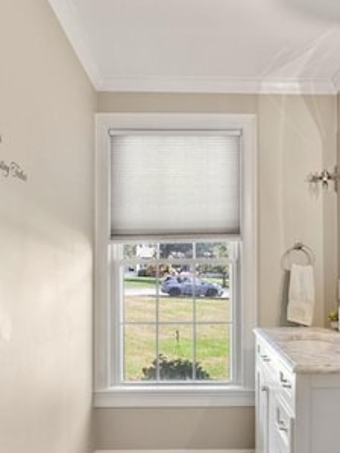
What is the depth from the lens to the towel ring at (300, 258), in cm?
311.3
